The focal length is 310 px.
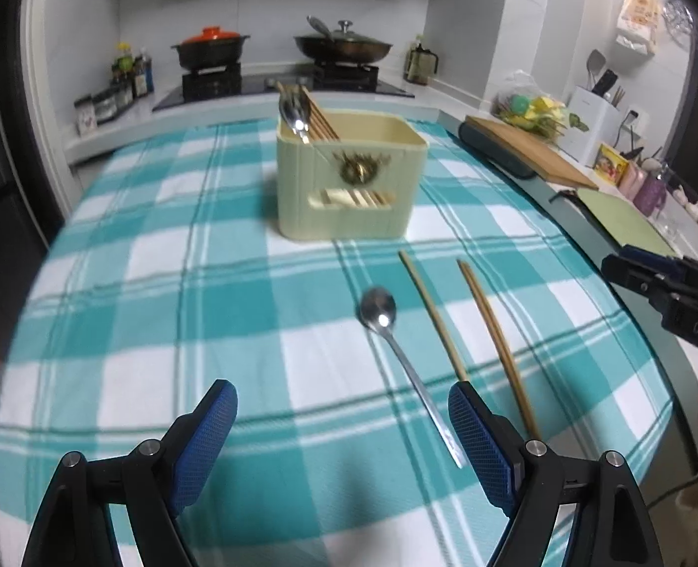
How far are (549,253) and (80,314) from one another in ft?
2.108

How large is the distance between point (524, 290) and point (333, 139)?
1.002ft

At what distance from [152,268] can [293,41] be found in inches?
44.90

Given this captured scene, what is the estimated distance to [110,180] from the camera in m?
0.442

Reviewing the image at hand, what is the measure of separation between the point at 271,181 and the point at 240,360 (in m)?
0.303

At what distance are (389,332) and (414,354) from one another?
3.1 centimetres

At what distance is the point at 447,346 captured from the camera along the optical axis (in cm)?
27.1

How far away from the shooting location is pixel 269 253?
334mm

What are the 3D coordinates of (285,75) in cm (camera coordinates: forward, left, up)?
(91.3, 22.3, 76.4)

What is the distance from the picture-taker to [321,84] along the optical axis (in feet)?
2.633

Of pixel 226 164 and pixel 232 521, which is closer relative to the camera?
pixel 232 521

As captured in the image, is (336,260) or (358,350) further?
(336,260)

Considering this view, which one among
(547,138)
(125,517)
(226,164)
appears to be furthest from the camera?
(547,138)

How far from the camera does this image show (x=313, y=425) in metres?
0.211

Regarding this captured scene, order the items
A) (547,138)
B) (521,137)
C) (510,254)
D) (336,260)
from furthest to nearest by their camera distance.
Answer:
1. (547,138)
2. (521,137)
3. (510,254)
4. (336,260)

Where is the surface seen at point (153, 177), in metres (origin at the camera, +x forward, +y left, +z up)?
(0.444, 0.346, 0.195)

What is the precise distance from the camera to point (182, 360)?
0.756 feet

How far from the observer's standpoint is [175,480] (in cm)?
5.8

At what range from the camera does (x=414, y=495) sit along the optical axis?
0.178 m

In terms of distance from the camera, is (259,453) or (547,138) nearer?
(259,453)

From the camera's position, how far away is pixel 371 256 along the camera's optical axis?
34.8cm

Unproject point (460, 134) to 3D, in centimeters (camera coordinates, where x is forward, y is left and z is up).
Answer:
(67.1, -28.1, 37.7)

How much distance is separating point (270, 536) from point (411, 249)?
0.329 meters
